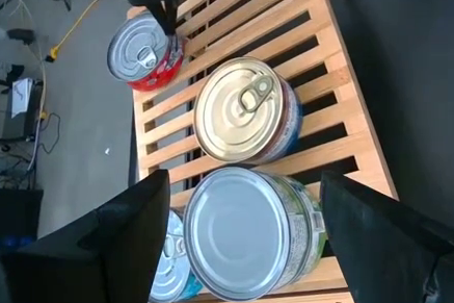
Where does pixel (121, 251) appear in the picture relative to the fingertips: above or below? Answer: below
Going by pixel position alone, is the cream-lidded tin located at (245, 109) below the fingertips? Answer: no
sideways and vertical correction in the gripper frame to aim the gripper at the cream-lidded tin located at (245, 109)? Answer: 1.1 centimetres right and 2.3 centimetres down
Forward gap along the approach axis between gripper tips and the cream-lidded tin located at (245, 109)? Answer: 15.5 centimetres
